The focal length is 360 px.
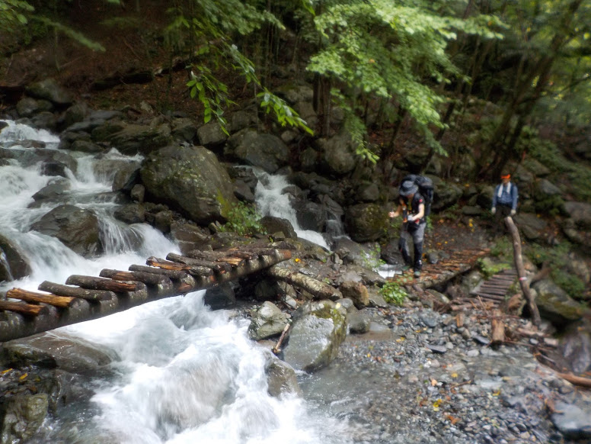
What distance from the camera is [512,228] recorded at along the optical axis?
6754 millimetres

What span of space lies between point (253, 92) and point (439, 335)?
11.4m

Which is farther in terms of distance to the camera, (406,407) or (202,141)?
(202,141)

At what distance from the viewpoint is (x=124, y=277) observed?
3.87 meters

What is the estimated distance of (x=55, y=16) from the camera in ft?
49.4

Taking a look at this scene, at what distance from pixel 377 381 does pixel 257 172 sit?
797cm

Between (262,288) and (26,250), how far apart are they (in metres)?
3.91

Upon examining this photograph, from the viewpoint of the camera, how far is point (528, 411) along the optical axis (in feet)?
13.1

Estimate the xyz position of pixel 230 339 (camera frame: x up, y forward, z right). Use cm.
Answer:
(-170, 527, -95)

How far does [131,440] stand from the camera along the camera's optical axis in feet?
11.2

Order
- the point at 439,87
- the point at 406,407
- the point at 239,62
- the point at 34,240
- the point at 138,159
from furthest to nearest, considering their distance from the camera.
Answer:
the point at 439,87
the point at 138,159
the point at 34,240
the point at 406,407
the point at 239,62

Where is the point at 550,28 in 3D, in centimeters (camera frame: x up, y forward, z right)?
(524, 984, 691)

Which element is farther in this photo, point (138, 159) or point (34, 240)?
point (138, 159)

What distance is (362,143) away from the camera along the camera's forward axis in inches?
342

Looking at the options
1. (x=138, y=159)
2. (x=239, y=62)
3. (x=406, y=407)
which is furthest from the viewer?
(x=138, y=159)

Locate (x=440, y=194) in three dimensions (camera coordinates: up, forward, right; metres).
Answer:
(0.90, 12.06, 4.83)

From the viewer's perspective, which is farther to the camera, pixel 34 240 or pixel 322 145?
pixel 322 145

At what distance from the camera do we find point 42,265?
19.5ft

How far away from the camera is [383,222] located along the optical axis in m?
10.5

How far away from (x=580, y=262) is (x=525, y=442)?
9504 mm

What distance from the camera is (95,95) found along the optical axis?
14656 mm

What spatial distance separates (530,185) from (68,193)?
46.5ft

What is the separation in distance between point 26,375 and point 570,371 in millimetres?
7114
